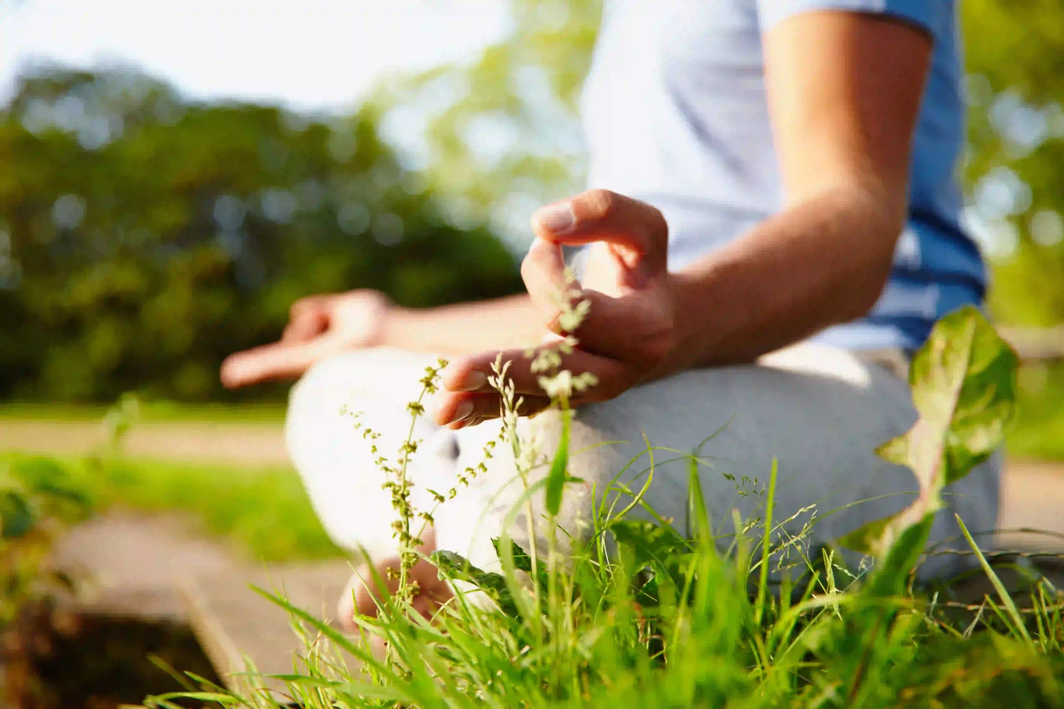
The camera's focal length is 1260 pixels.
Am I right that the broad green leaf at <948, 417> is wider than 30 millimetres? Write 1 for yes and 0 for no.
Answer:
1
